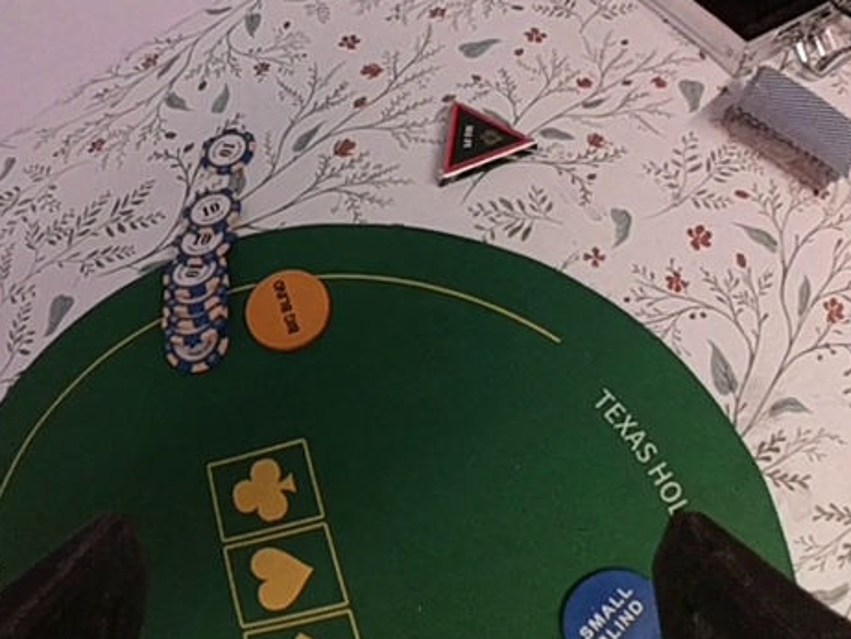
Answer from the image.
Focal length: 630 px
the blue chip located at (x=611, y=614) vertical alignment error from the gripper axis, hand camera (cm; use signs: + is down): 17.3
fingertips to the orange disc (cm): 26.1
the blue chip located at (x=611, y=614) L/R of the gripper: right
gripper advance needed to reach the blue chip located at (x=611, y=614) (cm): 8.3
